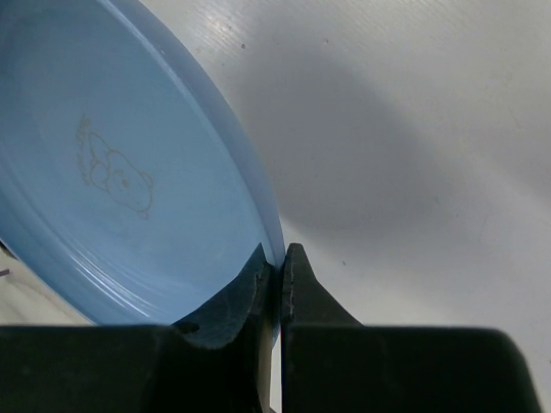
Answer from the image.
Looking at this photo, what's the depth of the point at column 63, row 264?
Answer:
The distance between the lens and the point at column 63, row 264 is 228 millimeters.
Tell me the distance from the viewpoint to the point at column 111, row 43.
Answer:
From where the picture was taken, the point at column 111, row 43 is about 137 millimeters away.
What's the distance between the point at column 314, row 172 and the point at column 276, row 25?
Answer:
Measured in 3D, the distance from the point at column 314, row 172 to the point at column 276, row 25 is 108 millimeters.
Tell me how far into the scene the point at column 276, row 25 sits, measured from the camera.
Answer:
In this image, the depth of the point at column 276, row 25 is roughly 277 millimeters.
Can you estimate how far the point at column 311, row 71 is from the point at column 208, row 42?
Answer:
The straight-line distance between the point at column 208, row 42 and the point at column 311, row 71 is 86 millimeters.
Between the point at column 311, row 71 and the point at column 283, row 256, which is nearer the lens?
Answer:
Comparing the point at column 283, row 256 with the point at column 311, row 71, the nearer to the camera is the point at column 283, row 256.
